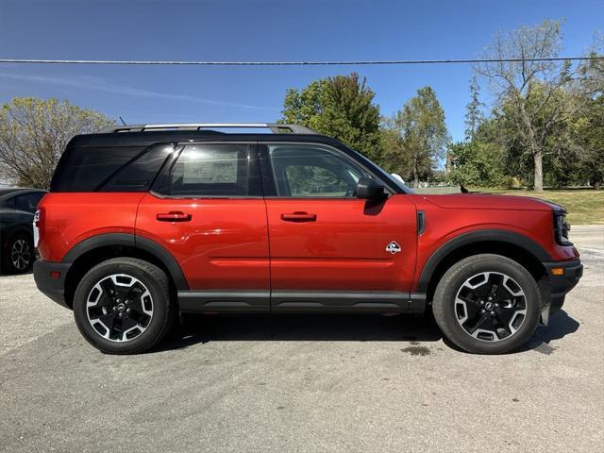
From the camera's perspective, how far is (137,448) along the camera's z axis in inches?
99.9

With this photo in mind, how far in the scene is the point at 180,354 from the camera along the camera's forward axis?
156 inches

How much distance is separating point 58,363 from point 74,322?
126 centimetres

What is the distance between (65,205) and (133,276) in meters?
0.89

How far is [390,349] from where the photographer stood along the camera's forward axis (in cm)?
402

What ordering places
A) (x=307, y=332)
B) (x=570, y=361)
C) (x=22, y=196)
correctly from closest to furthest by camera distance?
1. (x=570, y=361)
2. (x=307, y=332)
3. (x=22, y=196)

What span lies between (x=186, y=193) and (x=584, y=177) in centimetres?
5125

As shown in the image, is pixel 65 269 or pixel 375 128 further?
pixel 375 128

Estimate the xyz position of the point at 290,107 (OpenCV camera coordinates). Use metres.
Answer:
(-1.41, -14.25, 52.31)

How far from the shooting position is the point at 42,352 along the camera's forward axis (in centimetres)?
406

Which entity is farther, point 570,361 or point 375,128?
point 375,128

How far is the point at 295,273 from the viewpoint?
380 centimetres

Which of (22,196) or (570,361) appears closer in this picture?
(570,361)

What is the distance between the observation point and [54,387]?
131 inches

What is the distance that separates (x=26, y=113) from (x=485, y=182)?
47.3m

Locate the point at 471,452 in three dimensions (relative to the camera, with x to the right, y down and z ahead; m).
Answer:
(0.95, 1.26, 2.45)

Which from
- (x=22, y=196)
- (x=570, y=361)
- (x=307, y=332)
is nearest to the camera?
(x=570, y=361)

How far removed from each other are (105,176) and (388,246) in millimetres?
2659

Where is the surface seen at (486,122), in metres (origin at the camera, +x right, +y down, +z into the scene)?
(15.06, -8.51, 35.78)

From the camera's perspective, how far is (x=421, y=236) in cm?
375

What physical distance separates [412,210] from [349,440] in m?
1.94

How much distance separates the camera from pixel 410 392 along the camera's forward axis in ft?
10.5

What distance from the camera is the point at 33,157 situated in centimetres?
3089
